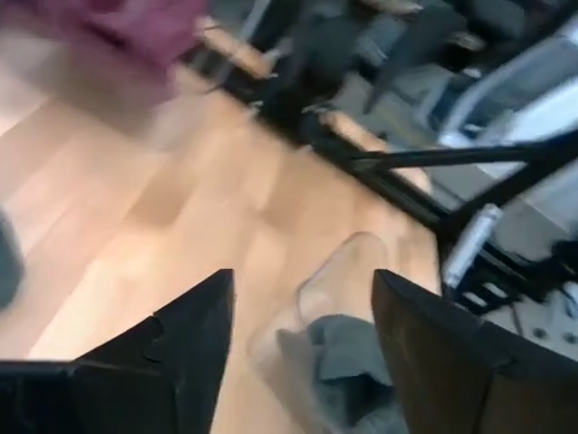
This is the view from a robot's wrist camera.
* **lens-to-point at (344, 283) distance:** 545 millimeters.
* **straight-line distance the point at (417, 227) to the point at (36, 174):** 632 millimeters.
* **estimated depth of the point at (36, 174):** 377 millimeters.
